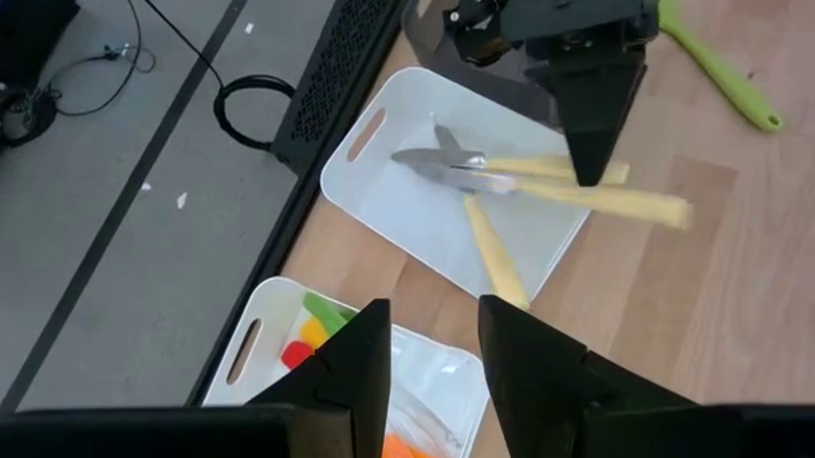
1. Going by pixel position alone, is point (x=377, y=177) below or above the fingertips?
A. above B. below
A
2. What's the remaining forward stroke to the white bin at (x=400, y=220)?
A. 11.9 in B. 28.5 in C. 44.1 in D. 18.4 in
A
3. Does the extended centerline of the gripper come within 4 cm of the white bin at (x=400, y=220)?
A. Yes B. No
B
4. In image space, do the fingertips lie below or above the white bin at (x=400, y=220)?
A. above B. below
B
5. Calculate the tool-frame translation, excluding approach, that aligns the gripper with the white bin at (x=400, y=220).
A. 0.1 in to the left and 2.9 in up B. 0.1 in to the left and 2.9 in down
B
